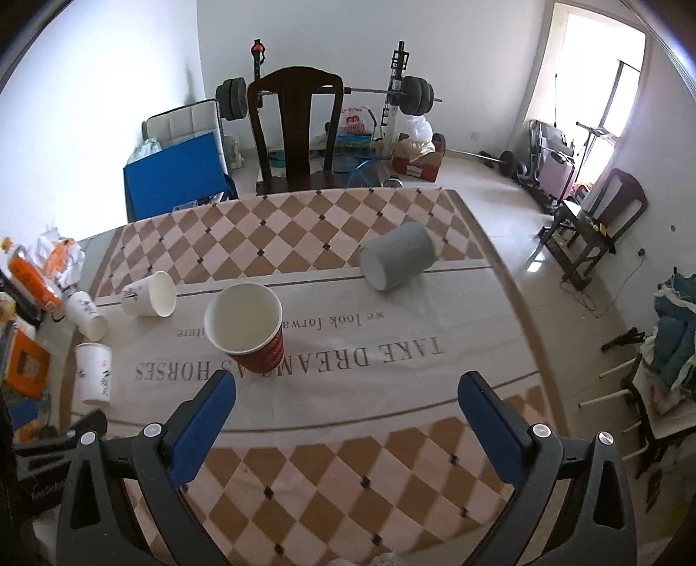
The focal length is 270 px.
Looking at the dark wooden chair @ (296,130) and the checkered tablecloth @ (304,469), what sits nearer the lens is the checkered tablecloth.
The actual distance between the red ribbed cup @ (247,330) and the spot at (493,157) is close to 318.5 cm.
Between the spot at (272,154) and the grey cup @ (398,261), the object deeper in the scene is the spot at (272,154).
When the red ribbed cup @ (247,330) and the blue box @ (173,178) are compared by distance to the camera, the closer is the red ribbed cup.
